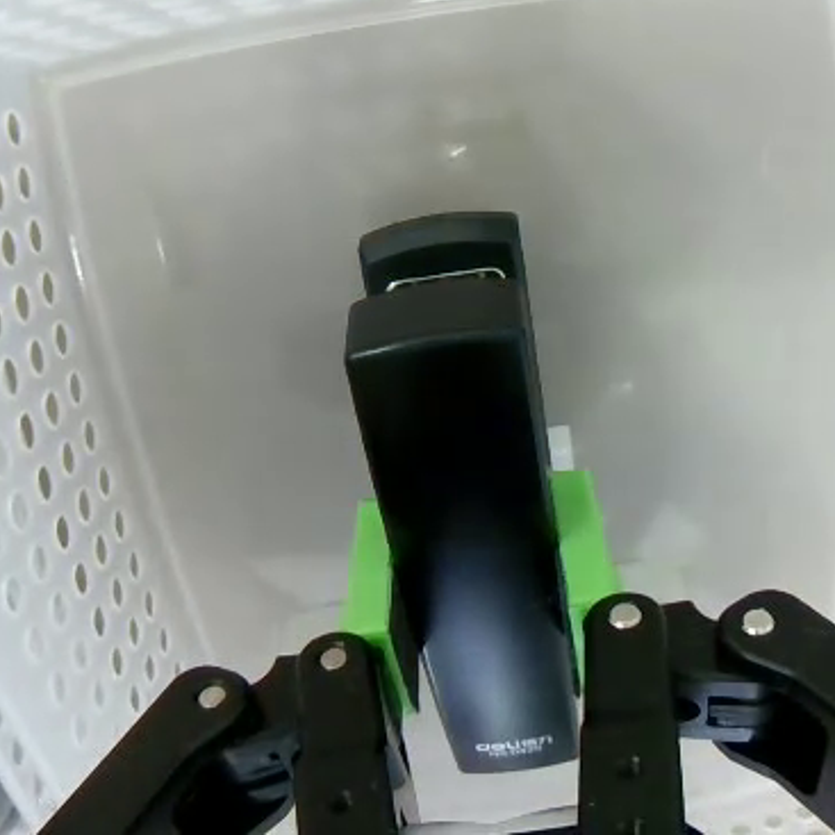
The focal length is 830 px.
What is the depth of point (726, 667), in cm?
9.7
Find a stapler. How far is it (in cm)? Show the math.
Pixel: (453, 497)
Edges: (378, 506), (552, 482)
Size in pixels = √((552 − 378)² + (506 − 482)²) = 176 px
True size ≈ 2.6 cm
Distance from the camera = focal length × true size ÷ size in pixels = 830 × 2.6 ÷ 176 = 12.3 cm
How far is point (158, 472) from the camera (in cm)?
19.4
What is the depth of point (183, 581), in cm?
20.3
